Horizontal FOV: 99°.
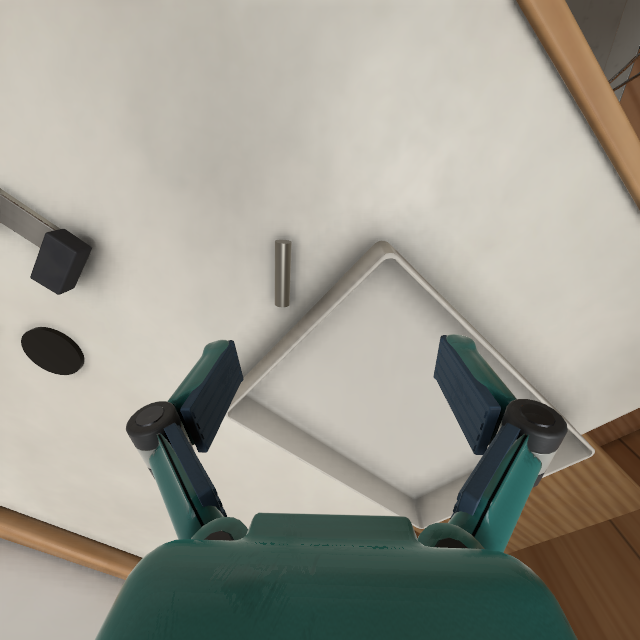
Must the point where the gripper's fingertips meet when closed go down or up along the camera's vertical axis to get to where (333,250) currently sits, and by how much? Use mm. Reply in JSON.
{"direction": "up", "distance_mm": 87}

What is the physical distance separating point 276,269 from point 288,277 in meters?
0.014

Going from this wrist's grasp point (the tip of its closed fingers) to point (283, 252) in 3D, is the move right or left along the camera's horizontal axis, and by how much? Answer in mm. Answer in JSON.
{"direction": "left", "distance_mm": 42}

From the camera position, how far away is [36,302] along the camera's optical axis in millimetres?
314

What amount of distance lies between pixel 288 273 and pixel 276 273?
0.039 feet

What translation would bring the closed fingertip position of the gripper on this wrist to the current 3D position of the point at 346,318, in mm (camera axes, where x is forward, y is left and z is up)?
(166, -22, 20)

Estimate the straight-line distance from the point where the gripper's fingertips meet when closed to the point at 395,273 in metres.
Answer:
0.168

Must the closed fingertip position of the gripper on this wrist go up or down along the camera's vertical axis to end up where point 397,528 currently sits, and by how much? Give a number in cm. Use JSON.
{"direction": "down", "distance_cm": 2.1}

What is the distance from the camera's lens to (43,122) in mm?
229

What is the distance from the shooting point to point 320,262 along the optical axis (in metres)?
0.276

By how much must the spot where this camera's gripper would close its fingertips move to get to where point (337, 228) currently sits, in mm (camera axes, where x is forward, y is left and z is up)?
(124, -9, 105)

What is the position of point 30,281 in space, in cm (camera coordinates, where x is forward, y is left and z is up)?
(30.2, 31.9, 4.2)

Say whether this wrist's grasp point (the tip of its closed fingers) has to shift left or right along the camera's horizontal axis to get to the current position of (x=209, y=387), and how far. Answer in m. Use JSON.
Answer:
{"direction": "left", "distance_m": 0.051}

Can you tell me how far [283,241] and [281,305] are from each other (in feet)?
0.211

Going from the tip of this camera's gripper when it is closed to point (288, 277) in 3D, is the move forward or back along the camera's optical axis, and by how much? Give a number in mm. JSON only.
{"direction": "forward", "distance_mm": 137}

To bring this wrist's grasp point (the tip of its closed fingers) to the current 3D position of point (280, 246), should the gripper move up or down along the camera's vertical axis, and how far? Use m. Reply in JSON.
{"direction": "up", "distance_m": 0.087}

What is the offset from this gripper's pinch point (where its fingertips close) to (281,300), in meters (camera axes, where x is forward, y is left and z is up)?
(0.146, 0.047, 0.038)

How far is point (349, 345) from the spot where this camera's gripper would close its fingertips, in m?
0.185

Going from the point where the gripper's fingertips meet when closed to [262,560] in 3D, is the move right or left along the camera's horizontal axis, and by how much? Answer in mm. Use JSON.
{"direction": "left", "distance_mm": 17}

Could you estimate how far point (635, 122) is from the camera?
79.5cm
